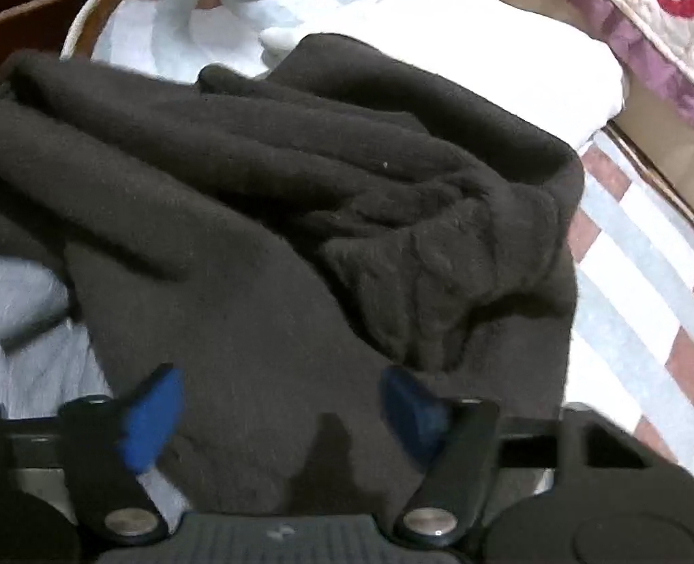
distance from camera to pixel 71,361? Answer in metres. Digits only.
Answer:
0.216
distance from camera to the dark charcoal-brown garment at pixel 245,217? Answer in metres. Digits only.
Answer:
0.217
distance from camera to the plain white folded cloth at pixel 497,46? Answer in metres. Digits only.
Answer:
0.403
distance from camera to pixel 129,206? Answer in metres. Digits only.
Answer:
0.201
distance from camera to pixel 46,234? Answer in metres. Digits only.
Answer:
0.209
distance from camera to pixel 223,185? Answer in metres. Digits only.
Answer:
0.233
